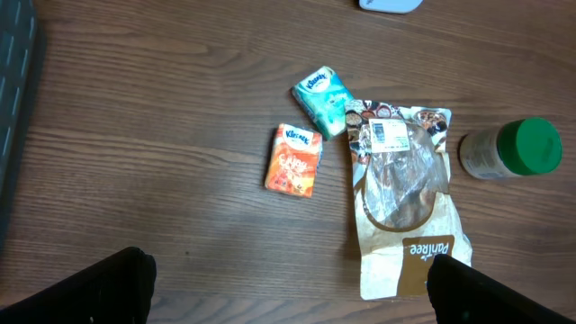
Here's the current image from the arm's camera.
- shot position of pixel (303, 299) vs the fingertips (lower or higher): lower
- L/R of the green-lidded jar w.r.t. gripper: right
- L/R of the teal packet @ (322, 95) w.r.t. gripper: right
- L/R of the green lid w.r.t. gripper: right
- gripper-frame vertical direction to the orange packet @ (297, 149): down
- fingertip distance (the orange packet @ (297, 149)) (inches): 9
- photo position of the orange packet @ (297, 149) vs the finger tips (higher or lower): higher
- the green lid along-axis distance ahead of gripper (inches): 9
